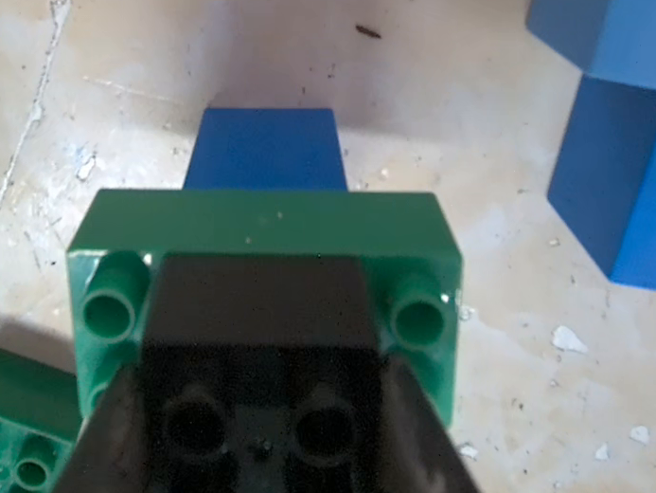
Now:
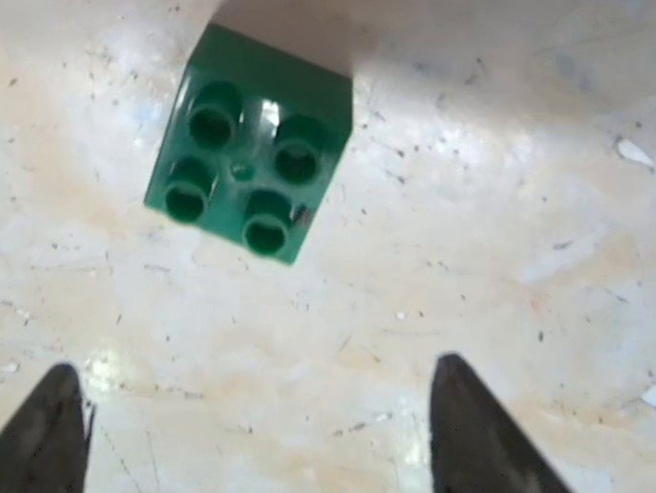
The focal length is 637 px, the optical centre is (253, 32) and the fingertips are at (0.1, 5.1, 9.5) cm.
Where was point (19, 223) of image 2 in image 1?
out of view
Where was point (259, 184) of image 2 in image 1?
[13, 482]
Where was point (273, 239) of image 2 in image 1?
out of view
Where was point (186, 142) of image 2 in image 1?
out of view
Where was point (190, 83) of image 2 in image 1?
out of view
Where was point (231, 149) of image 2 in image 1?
out of view
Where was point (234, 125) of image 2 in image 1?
out of view
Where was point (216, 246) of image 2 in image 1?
out of view
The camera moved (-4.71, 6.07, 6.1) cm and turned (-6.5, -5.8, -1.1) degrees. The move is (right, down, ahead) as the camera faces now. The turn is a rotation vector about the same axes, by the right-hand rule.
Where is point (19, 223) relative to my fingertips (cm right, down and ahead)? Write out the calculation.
Match in image 1: out of view, so can't triangulate
Depth by eye ≈ 15.6 cm
Right of the camera ≈ -5.7 cm
Down from the camera ≈ 4.4 cm
From the fingertips = (right, down, depth) − fingertips = (-5.7, 4.4, 15.6) − (0.1, 5.1, 9.5) = (-5.8, -0.7, 6.1) cm
Would the fingertips close on that exact spot? no
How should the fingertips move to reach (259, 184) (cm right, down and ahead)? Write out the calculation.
Match in image 1: (13, 482)
Lens distortion: small, but non-square pixels can throw off triangulation
Depth by eye ≈ 11.9 cm
Right of the camera ≈ 0.1 cm
Down from the camera ≈ 2.6 cm
From the fingertips = (right, down, depth) − fingertips = (0.1, 2.6, 11.9) − (0.1, 5.1, 9.5) = (0.0, -2.5, 2.4) cm
Would the fingertips close on that exact spot? no
